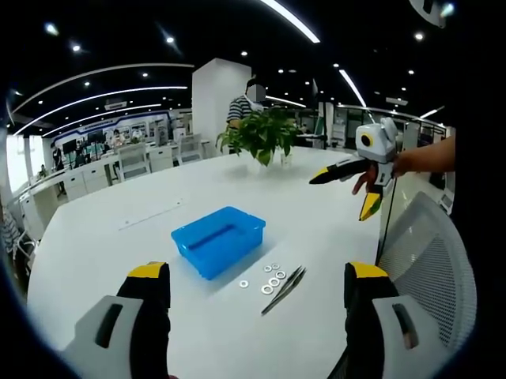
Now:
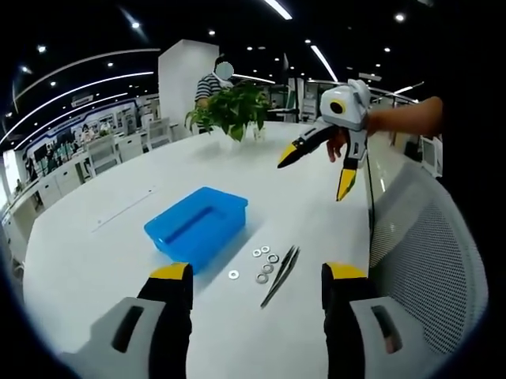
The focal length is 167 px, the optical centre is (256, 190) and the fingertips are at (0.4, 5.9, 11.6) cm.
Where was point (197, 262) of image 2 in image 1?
[212, 269]
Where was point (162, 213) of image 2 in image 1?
[189, 224]
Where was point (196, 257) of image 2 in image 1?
[213, 265]
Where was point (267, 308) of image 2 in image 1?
[269, 316]
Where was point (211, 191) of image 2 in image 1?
[234, 210]
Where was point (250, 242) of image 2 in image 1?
[263, 259]
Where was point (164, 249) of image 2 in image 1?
[186, 254]
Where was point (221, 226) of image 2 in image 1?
[240, 241]
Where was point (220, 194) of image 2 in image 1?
[242, 214]
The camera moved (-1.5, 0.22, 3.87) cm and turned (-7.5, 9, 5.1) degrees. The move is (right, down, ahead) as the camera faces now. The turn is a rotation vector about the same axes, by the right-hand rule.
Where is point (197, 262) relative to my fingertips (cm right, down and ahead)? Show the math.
Match in image 1: (212, 269)
Lens distortion: too large to triangulate
Depth by eye ~ 21.8 cm
Right of the camera ~ -8.7 cm
Down from the camera ~ 10.6 cm
Offset = (right, down, depth) - fingertips = (-8.7, 10.6, 21.8) - (0.4, 5.9, 11.6) = (-9.1, 4.7, 10.2) cm
Between the fingers? no
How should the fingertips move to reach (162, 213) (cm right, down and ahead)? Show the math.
Match in image 1: (189, 224)
Lens distortion: too large to triangulate
Depth by eye ~ 27.2 cm
Right of the camera ~ -17.3 cm
Down from the camera ~ 4.3 cm
Offset = (right, down, depth) - fingertips = (-17.3, 4.3, 27.2) - (0.4, 5.9, 11.6) = (-17.7, -1.6, 15.6) cm
Between the fingers? no
